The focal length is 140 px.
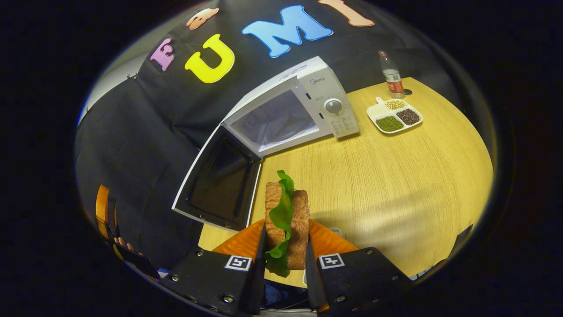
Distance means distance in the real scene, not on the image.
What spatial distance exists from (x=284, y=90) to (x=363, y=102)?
351mm

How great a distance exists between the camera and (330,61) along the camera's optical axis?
17.67 inches

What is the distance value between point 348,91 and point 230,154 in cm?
60.9

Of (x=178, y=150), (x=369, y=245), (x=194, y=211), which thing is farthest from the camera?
(x=178, y=150)

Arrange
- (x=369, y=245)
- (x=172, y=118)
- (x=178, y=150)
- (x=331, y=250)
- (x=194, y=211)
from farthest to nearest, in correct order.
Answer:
(x=178, y=150), (x=172, y=118), (x=194, y=211), (x=369, y=245), (x=331, y=250)

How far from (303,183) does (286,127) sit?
263 millimetres

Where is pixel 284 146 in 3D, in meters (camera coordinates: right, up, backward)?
(0.006, 0.063, -0.509)

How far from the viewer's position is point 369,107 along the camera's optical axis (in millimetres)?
417

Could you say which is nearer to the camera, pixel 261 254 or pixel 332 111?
pixel 261 254

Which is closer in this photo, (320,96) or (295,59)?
(320,96)

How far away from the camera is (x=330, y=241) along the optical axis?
0.297 ft

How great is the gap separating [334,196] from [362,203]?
72 millimetres

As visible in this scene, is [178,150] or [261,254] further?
[178,150]

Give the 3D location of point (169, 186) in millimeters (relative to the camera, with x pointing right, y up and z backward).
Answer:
(-991, -250, -920)

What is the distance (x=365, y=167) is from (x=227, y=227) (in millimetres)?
393

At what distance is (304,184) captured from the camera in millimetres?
387

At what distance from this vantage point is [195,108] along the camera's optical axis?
730 millimetres

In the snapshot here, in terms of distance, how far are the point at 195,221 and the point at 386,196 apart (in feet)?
4.170

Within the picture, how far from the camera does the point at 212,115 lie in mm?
771

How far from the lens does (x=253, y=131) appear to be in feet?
1.745

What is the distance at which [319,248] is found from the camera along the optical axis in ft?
0.276

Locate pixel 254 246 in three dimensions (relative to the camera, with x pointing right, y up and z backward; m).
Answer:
(-0.022, -0.074, -0.089)

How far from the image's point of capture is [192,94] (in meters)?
0.648
